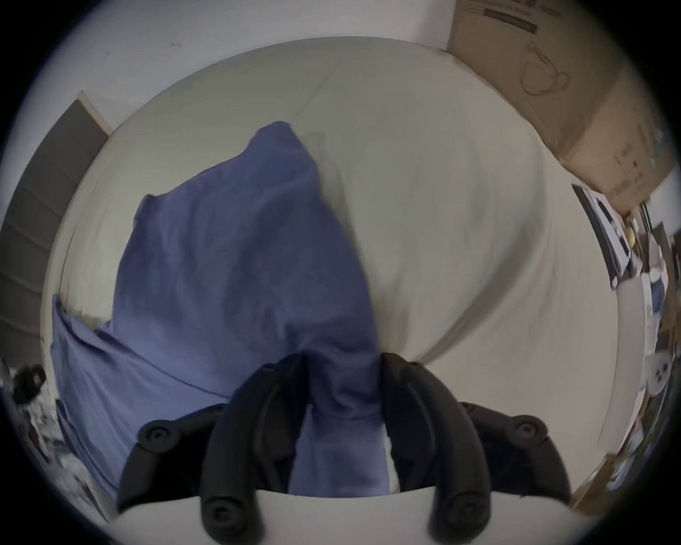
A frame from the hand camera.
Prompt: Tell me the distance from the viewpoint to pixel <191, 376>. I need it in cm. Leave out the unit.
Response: 14.9

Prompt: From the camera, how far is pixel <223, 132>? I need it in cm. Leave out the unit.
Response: 14.4

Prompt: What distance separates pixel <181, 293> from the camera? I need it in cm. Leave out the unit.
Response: 16.4

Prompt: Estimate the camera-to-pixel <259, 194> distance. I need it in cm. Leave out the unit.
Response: 16.3

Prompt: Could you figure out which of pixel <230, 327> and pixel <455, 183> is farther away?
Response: pixel <230, 327>

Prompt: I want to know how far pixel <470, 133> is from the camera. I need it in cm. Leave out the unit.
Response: 13.6

